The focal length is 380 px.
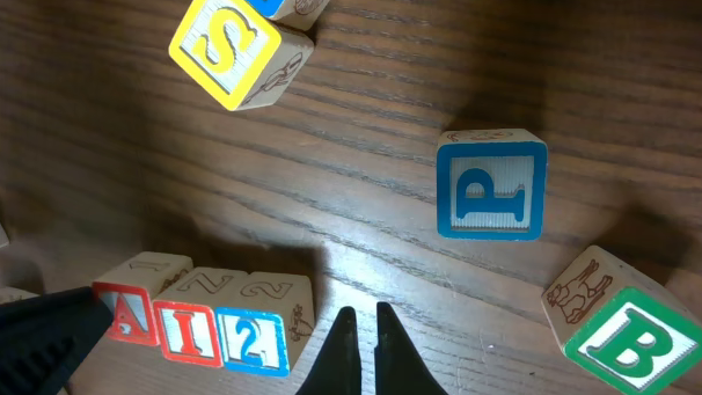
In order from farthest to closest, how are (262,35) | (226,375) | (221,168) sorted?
(226,375)
(221,168)
(262,35)

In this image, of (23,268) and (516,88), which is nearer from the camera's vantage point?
(516,88)

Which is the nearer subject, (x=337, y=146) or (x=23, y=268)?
(x=337, y=146)

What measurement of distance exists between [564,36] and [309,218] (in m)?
0.11

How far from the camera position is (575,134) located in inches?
4.91

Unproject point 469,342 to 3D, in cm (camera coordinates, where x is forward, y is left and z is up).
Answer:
(15.7, -5.0, -6.1)

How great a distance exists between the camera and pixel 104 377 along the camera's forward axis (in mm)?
225

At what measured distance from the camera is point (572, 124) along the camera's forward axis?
0.407ft

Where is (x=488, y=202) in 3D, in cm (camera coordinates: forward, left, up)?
(10.9, -4.0, -0.1)

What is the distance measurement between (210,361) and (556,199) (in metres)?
0.15

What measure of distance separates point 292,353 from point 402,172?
8.4 centimetres

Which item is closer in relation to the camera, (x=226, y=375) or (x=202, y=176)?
(x=202, y=176)

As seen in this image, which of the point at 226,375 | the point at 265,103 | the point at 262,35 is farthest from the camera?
the point at 226,375

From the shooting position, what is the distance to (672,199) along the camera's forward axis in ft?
0.40

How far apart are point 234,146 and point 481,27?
0.10 m

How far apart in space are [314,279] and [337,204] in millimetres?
38

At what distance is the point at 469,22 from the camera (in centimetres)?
12.3

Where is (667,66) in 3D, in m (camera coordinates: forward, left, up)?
(0.113, -0.097, 0.040)

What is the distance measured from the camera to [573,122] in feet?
0.41

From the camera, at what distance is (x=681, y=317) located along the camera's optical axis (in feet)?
0.34

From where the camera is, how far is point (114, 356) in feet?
0.71

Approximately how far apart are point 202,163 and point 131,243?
0.06 meters

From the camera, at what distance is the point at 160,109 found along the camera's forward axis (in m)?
0.16
